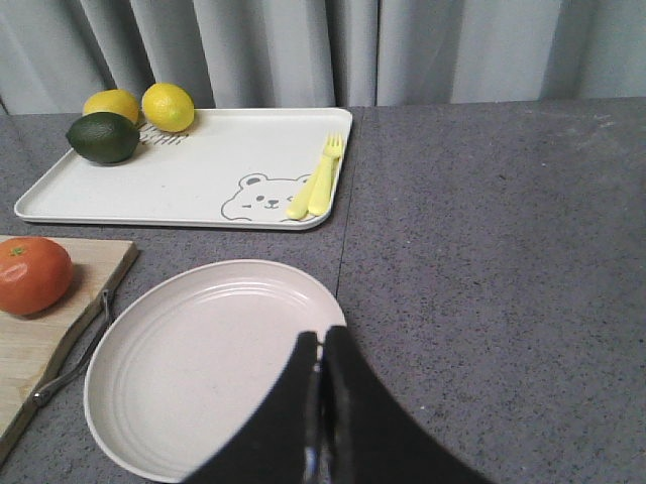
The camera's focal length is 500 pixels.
To point directly at the plate near (183, 368), which way does the arm need to shift in the wrist camera view, upward or downward?
down
How far forward is the plate near (183, 368), measured from the fingertips along where the gripper points in cm? Leave out the unit.
23.7
What lateral offset do the fingertips have to make up to be aligned with the wooden cutting board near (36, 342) in cm? Leave out the unit. Count right as positive.
-24.1
Ignoring left-right and up-down, how far ahead of the fingers along the approach axis is the wooden cutting board in cm? Leave out the unit.
26.0
quick check: the plate near (183, 368) left or right of the tool tip
left
